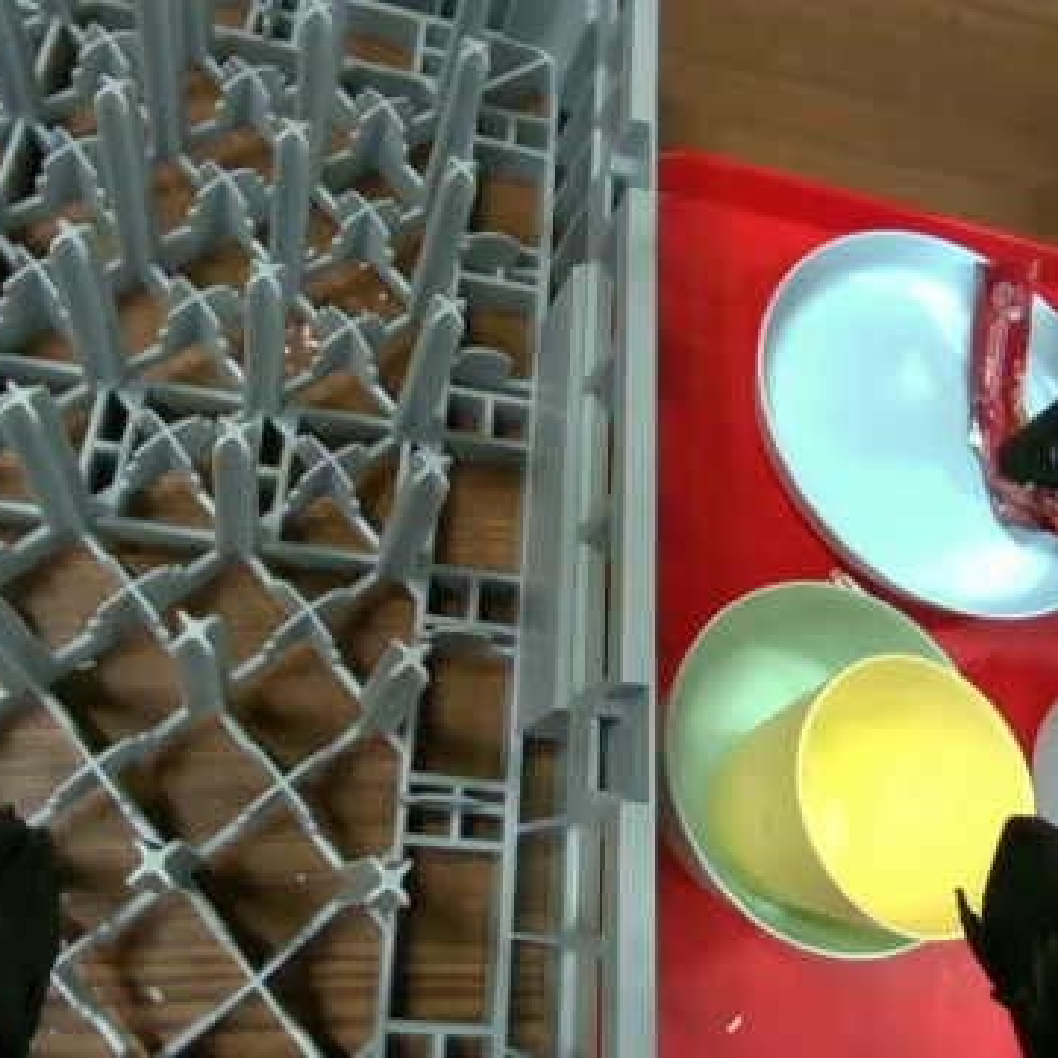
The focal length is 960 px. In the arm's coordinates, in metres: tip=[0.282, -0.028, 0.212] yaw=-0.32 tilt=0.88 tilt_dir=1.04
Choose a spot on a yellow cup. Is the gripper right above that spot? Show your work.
Yellow cup: at (868, 792)
Where the gripper would land: (346, 906)
Gap right in the picture ≈ 0.169 m
Gap up in the picture ≈ 0.038 m
Picture right, in the arm's axes = (cos(yaw), sin(yaw)) = (cos(-0.32), sin(-0.32)) = (0.949, -0.315)
Picture up, in the arm's axes = (-sin(yaw), cos(yaw)) = (0.315, 0.949)
Move = gap right · picture right + gap up · picture up = 0.169 · (0.949, -0.315) + 0.038 · (0.315, 0.949) = (0.172, -0.017) m
Target = tip + move = (0.282, -0.028) + (0.172, -0.017) = (0.454, -0.045) m
Distance to move = √(0.172² + (-0.017)²) = 0.173 m
Lined up (within 0.02 m)? 0.173 ≥ 0.02, so no
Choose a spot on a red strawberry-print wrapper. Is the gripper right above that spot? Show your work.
Red strawberry-print wrapper: at (1033, 509)
Where the gripper would land: (346, 906)
Gap right in the picture ≈ 0.283 m
Gap up in the picture ≈ 0.166 m
Picture right, in the arm's axes = (cos(yaw), sin(yaw)) = (cos(-0.32), sin(-0.32)) = (0.949, -0.315)
Picture up, in the arm's axes = (-sin(yaw), cos(yaw)) = (0.315, 0.949)
Move = gap right · picture right + gap up · picture up = 0.283 · (0.949, -0.315) + 0.166 · (0.315, 0.949) = (0.321, 0.068) m
Target = tip + move = (0.282, -0.028) + (0.321, 0.068) = (0.603, 0.040) m
Distance to move = √(0.321² + 0.068²) = 0.328 m
Lined up (within 0.02 m)? 0.328 ≥ 0.02, so no
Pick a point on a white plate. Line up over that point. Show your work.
White plate: at (862, 383)
Where the gripper would land: (346, 906)
Gap right in the picture ≈ 0.209 m
Gap up in the picture ≈ 0.219 m
Picture right, in the arm's axes = (cos(yaw), sin(yaw)) = (cos(-0.32), sin(-0.32)) = (0.949, -0.315)
Picture up, in the arm's axes = (-sin(yaw), cos(yaw)) = (0.315, 0.949)
Move = gap right · picture right + gap up · picture up = 0.209 · (0.949, -0.315) + 0.219 · (0.315, 0.949) = (0.267, 0.142) m
Target = tip + move = (0.282, -0.028) + (0.267, 0.142) = (0.549, 0.114) m
Distance to move = √(0.267² + 0.142²) = 0.302 m
Lined up to begin with (within 0.02 m)? 0.302 ≥ 0.02, so no
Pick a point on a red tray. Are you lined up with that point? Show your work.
Red tray: at (745, 218)
Where the gripper would land: (346, 906)
Gap right in the picture ≈ 0.161 m
Gap up in the picture ≈ 0.303 m
Picture right, in the arm's axes = (cos(yaw), sin(yaw)) = (cos(-0.32), sin(-0.32)) = (0.949, -0.315)
Picture up, in the arm's axes = (-sin(yaw), cos(yaw)) = (0.315, 0.949)
Move = gap right · picture right + gap up · picture up = 0.161 · (0.949, -0.315) + 0.303 · (0.315, 0.949) = (0.248, 0.237) m
Target = tip + move = (0.282, -0.028) + (0.248, 0.237) = (0.530, 0.209) m
Distance to move = √(0.248² + 0.237²) = 0.343 m
Lined up (within 0.02 m)? 0.343 ≥ 0.02, so no
